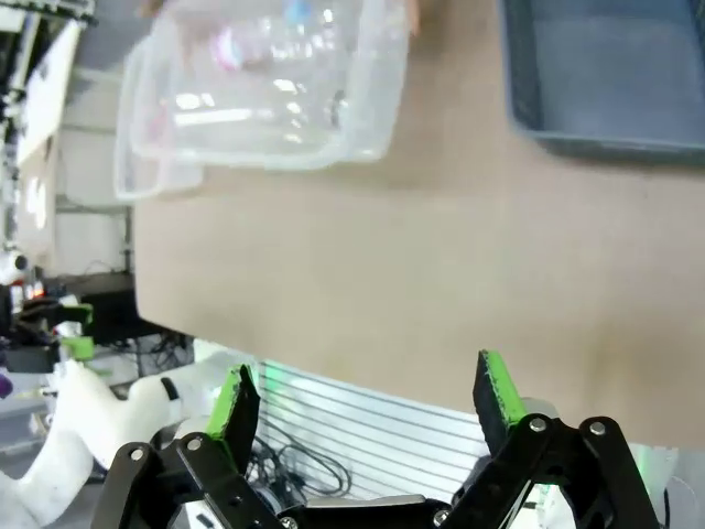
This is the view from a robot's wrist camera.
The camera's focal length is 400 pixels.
### Depth estimate for the point at (552,354), please. Report lengths in inches. Leave out the unit.
15.3

### Which lies at the greater depth: the point at (691,209) or the point at (331,268)?
point at (331,268)

### how far past the point at (595,440) is the point at (104,385), depth-wise
Report lengths in inches. Leave out the unit.
24.0

### how far away is the point at (590,84) from the camera in this shot
Report lengths in inches. Leave out the unit.
13.3

### Depth to the point at (26,214), please. Report lengths in inches. Leave out the unit.
50.0

### I'd like to know the distance between the point at (691,209) and the point at (104,385). Report lengths in inches. Leave out the unit.
38.9

### Tell me the distance between the point at (595,440) and the point at (590,84). Report lengths in inches. Leave out the unit.
15.6

